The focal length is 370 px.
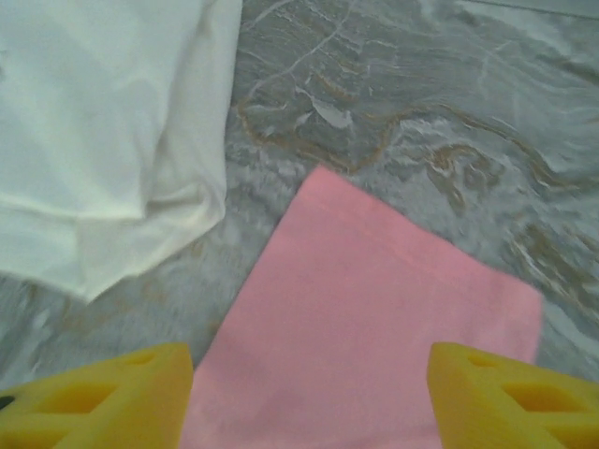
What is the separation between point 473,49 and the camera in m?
0.261

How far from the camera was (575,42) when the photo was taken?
272 millimetres

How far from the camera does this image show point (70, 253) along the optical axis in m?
0.200

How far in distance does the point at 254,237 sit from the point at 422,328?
0.385 ft

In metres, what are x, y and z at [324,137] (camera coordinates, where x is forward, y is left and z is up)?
(0.237, -0.013, 0.057)

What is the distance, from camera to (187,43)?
0.214 meters

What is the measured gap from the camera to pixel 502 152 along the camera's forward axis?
0.250m

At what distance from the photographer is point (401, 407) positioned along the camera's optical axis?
0.216 metres

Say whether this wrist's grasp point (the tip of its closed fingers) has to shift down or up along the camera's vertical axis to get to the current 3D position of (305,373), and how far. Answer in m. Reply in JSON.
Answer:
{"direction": "down", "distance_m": 0.051}

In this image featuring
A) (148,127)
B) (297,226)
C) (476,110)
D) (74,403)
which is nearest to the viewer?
(74,403)

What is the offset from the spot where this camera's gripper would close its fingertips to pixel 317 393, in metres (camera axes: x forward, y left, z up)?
(0.119, -0.007, -0.063)

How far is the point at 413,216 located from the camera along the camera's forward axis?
0.236 m

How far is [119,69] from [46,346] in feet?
0.520

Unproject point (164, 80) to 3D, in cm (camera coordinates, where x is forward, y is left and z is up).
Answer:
(20.4, 7.8, 8.1)

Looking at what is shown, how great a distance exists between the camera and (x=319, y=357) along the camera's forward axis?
0.706 feet

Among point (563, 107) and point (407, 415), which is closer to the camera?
point (407, 415)

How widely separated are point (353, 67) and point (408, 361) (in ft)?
0.634

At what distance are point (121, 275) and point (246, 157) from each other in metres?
0.099

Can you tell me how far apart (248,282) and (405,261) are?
9.8cm

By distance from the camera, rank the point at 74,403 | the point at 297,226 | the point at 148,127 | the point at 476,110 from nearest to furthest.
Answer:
the point at 74,403 < the point at 148,127 < the point at 297,226 < the point at 476,110

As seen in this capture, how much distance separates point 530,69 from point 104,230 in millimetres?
303

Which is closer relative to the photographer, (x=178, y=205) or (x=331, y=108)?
(x=178, y=205)

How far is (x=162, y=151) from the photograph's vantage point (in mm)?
207

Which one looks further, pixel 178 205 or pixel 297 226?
pixel 297 226

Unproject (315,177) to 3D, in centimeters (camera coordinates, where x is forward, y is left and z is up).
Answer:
(23.3, -0.7, 3.0)

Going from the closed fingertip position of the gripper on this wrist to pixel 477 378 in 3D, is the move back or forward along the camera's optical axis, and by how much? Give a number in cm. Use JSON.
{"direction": "back", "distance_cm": 2.3}

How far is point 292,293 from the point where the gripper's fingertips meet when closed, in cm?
12.7
